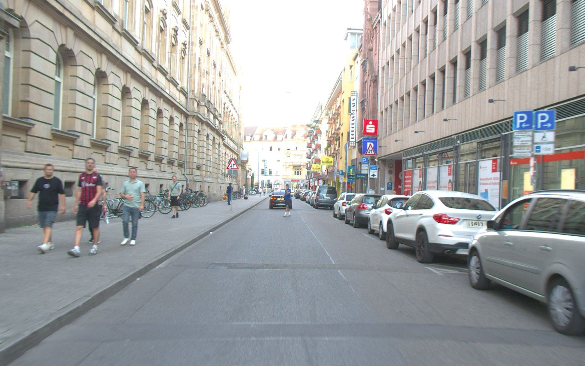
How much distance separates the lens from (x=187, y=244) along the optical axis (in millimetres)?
13491

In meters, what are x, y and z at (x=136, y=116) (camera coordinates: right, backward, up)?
(-7.81, -25.85, 3.15)

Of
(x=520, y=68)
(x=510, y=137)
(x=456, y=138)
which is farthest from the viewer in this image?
(x=456, y=138)

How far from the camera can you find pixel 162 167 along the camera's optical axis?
3202cm

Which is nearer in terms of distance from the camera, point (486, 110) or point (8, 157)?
point (8, 157)

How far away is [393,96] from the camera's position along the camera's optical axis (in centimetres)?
3714

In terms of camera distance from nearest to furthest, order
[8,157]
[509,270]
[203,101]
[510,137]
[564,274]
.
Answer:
[564,274] < [509,270] < [510,137] < [8,157] < [203,101]

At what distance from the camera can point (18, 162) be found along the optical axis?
14263mm

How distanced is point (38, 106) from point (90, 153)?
14.9ft

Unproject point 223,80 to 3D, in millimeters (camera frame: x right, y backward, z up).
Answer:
(-7791, -58133, 10962)

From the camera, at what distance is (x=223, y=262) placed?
432 inches

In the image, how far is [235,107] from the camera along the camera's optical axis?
3150 inches

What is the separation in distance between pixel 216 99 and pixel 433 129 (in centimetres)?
2946

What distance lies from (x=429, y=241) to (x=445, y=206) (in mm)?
795

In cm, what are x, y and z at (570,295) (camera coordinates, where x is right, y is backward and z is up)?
(316, -585, -121)

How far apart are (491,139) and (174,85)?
70.9 ft

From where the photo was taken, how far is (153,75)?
29311mm

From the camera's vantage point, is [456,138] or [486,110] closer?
[486,110]

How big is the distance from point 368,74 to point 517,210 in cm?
4015

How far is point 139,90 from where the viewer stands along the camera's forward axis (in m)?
26.4

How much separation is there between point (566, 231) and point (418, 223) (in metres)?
6.13

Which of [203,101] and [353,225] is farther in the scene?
[203,101]

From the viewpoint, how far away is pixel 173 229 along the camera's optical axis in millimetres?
17807
